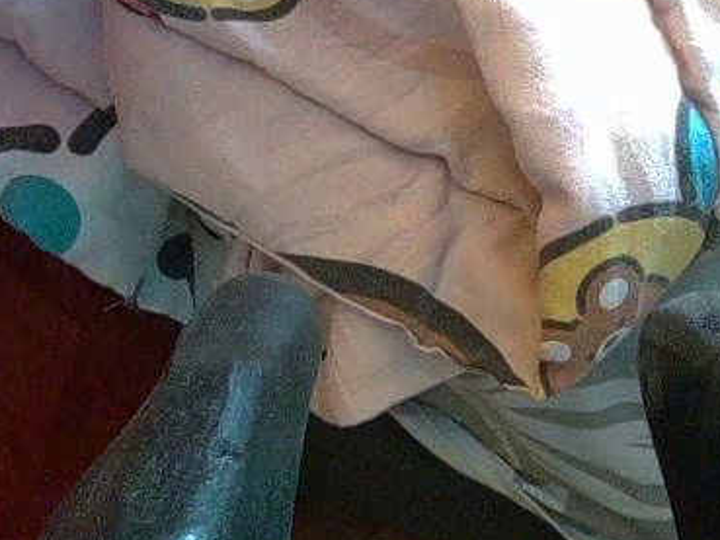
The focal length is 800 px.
(1) Is the spot at pixel (x=666, y=39) nearer to the point the photo was taken from than the spot at pixel (x=254, y=441)?
Solution: No
(2) Does the spot at pixel (x=607, y=320) appear closer to the camera than the spot at pixel (x=299, y=365) in this picture?
Solution: No
(3) Camera-to-spot at pixel (x=360, y=207) range?
Solution: 224 millimeters
(4) How far back from the lens is the spot at pixel (x=627, y=195)?
Solution: 191 millimeters
(5) What's the range from the camera to the spot at pixel (x=441, y=262)?
Solution: 223 millimeters
